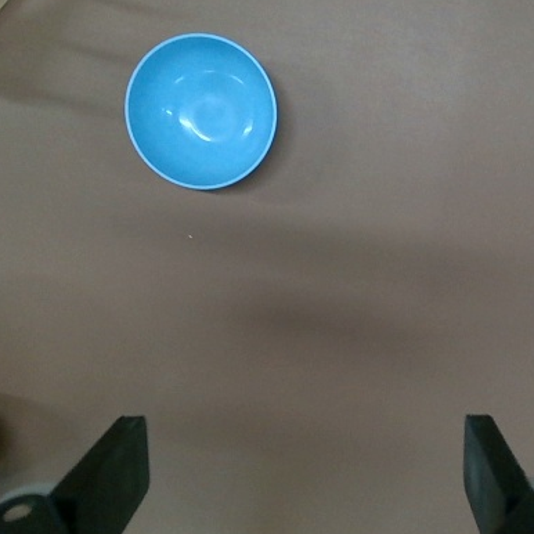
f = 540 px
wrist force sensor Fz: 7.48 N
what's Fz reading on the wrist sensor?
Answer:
7.48 N
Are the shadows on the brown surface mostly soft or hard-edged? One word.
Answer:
Soft
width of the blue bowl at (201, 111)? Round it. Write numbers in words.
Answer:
fourteen centimetres
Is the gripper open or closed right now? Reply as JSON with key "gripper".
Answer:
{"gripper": "open"}
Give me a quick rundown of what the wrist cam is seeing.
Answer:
A round blue bowl sits on a plain brownish surface toward the top left. Two dark gripper fingers come in at the bottom corners, spread apart. Soft shadows fall across the otherwise mostly bare surface.
